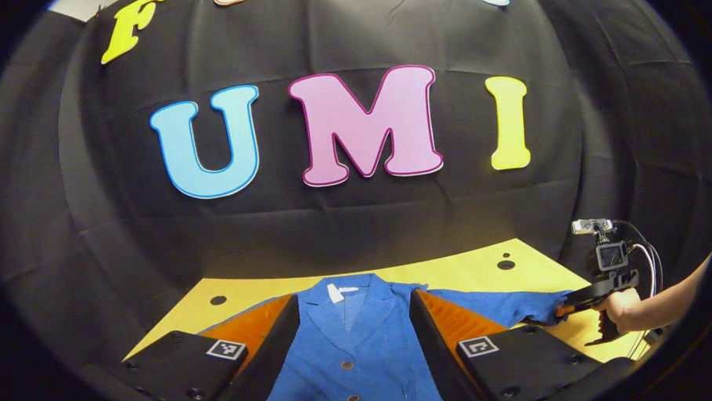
**Question:** how far behind pixel (369, 149), depth-wise, is pixel (231, 271)? Use cm.
**Answer:** 10.9cm.

**Question:** how far behind pixel (236, 49), depth-wise, is pixel (481, 89)? Use cm.
**Answer:** 7.5cm.

**Question:** How far does pixel (413, 281) lie from the point of view of this shot? Use cm.
**Answer:** 62.8cm.

**Question:** Tell me the distance from the camera to pixel (174, 154). Use cm.
**Answer:** 53.5cm.

**Question:** At what distance from the camera does pixel (244, 296) appear? Use cm.
**Answer:** 60.1cm.

